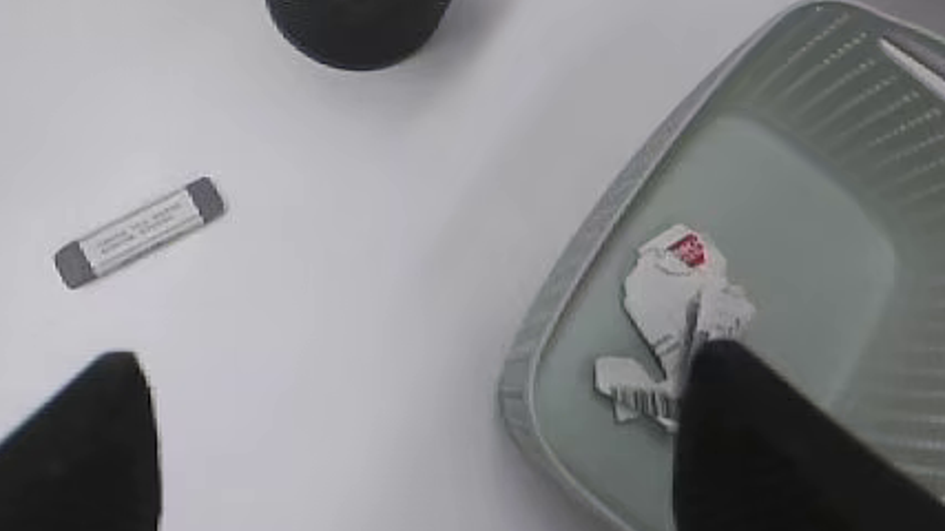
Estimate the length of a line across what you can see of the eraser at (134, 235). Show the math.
Physical span ≈ 6.4 cm
Opposite edges: (59, 273), (218, 194)
Span in the image = √((218 - 59)² + (273 - 194)²) = 178 px
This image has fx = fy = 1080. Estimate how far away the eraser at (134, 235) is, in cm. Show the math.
Distance = focal length · physical span / span in the image = 1080 · 6.4 / 178 = 38.8 cm
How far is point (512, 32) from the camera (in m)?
0.45
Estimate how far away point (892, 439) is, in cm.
41.3
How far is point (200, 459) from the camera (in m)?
0.40
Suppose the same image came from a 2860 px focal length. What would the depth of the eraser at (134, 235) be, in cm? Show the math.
Distance = focal length · physical span / span in the image = 2860 · 6.4 / 178 = 102.8 cm
